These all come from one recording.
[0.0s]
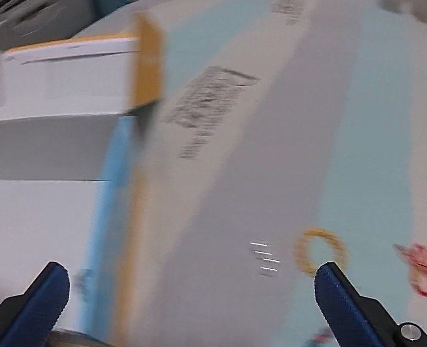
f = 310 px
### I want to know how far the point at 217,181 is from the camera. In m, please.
Approximately 0.40 m.

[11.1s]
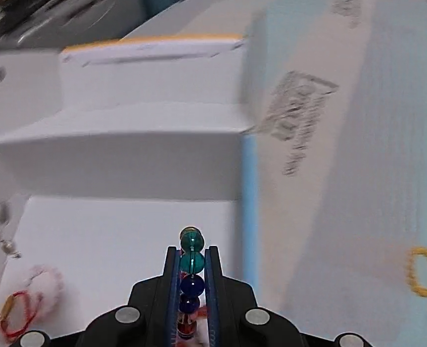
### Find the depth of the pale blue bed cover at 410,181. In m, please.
Approximately 0.38 m.

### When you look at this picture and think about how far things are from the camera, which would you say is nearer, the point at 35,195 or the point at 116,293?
The point at 116,293.

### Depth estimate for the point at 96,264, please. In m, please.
Approximately 0.34 m.

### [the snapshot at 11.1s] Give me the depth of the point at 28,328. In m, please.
Approximately 0.28 m.

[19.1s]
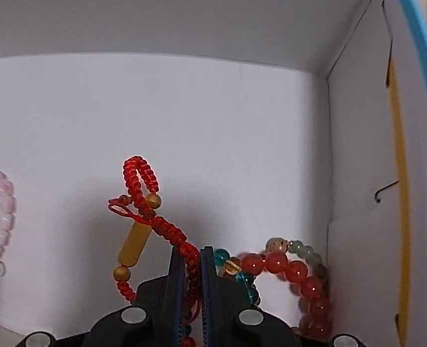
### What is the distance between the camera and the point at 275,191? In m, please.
Approximately 0.19 m.

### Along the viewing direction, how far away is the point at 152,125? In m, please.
Approximately 0.20 m.

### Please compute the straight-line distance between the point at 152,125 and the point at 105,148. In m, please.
Approximately 0.04 m.

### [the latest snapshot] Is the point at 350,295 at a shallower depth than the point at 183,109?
Yes.

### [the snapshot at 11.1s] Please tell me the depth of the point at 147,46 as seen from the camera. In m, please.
Approximately 0.48 m.

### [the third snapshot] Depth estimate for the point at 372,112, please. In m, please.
Approximately 0.14 m.

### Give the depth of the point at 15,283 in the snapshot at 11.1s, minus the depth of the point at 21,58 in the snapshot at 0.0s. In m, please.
-0.17 m.

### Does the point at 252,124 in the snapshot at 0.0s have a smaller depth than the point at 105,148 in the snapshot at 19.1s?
No.

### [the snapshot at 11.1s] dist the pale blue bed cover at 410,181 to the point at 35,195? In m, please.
Approximately 0.56 m.

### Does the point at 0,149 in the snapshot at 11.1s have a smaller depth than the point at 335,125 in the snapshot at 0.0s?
Yes.

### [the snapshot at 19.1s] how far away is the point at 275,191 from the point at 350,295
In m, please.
Approximately 0.08 m.

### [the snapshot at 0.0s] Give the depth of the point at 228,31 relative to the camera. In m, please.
Approximately 0.71 m.

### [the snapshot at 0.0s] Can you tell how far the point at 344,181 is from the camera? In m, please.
Approximately 0.41 m.

